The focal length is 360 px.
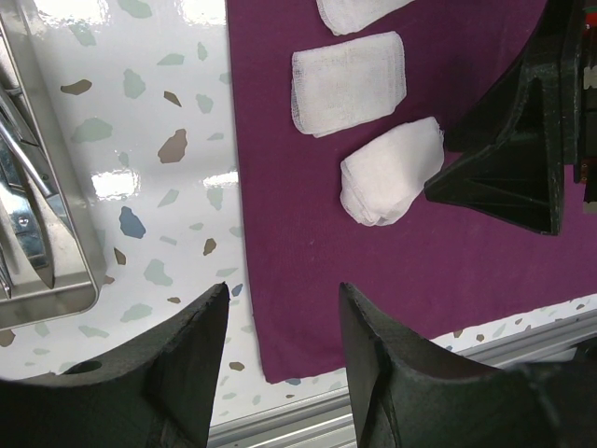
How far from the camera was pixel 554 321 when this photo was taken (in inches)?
16.63

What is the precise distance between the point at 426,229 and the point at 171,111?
20.5 cm

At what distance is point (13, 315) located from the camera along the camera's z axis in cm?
20.3

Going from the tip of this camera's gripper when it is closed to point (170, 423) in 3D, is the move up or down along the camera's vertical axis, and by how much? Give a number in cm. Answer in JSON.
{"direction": "down", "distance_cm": 1.8}

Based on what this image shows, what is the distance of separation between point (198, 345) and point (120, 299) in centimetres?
16.1

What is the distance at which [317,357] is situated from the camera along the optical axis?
30.2 cm

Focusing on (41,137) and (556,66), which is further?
(41,137)

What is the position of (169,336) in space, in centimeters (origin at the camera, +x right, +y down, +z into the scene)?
(-3.4, 2.7, 9.1)

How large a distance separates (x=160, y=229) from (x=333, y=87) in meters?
0.135

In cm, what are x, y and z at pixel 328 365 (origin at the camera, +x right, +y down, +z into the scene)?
(2.1, 11.8, 30.9)

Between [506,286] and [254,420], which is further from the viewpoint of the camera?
[506,286]

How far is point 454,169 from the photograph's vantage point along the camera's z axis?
20.9 cm

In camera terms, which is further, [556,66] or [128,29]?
[128,29]

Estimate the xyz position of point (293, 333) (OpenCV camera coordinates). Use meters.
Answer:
(-0.009, 0.084, 0.286)

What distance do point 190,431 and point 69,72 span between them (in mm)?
176

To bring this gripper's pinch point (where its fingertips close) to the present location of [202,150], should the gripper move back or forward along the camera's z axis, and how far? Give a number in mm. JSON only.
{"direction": "forward", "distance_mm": 64}

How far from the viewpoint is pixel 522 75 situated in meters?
0.137

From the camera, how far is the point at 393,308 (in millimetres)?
315

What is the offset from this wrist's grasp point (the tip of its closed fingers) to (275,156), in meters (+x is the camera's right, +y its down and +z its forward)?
(-0.010, -0.068, 0.078)

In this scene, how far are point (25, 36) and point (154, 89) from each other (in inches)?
2.23

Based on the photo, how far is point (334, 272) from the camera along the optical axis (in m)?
0.278

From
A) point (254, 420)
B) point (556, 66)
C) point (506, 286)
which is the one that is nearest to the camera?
point (556, 66)

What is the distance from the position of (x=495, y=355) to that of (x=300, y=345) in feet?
0.844

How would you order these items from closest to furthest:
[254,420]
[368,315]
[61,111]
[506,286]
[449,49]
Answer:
1. [368,315]
2. [61,111]
3. [449,49]
4. [254,420]
5. [506,286]

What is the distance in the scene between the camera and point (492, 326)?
383 millimetres

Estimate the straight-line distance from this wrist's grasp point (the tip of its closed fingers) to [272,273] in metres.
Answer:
0.112

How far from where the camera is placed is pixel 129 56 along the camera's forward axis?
7.15 inches
